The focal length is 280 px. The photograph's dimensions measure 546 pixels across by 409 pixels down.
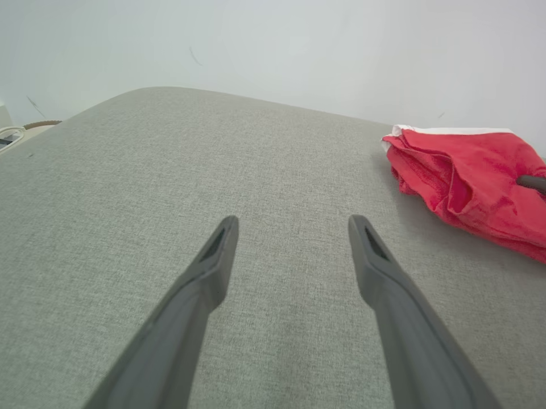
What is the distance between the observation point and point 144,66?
23.87 inches

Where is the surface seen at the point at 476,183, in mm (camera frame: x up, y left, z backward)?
(17, -166, -215)

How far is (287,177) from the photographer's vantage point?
263mm

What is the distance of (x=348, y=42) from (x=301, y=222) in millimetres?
459

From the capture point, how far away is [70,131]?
321mm

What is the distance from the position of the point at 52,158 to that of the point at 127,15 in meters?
0.449

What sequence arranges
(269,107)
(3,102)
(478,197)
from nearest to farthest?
(478,197)
(269,107)
(3,102)

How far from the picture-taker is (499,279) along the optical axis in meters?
0.201

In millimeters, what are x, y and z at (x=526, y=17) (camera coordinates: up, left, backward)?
(344, -464, -445)

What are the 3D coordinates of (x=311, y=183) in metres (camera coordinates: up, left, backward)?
(0.020, -0.036, -0.261)

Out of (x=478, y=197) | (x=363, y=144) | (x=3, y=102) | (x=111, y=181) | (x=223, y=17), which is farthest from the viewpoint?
(x=3, y=102)

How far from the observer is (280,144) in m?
0.314

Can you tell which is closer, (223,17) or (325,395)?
(325,395)

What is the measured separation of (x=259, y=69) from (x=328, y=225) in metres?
0.466

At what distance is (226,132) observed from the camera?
1.073 ft

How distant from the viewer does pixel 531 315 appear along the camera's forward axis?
0.183 metres

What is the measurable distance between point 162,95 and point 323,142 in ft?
0.880

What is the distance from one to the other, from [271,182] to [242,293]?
11.1cm

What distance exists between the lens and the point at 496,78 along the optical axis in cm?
51.1

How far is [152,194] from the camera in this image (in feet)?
0.773

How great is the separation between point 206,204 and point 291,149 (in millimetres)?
121

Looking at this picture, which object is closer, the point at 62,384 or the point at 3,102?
the point at 62,384
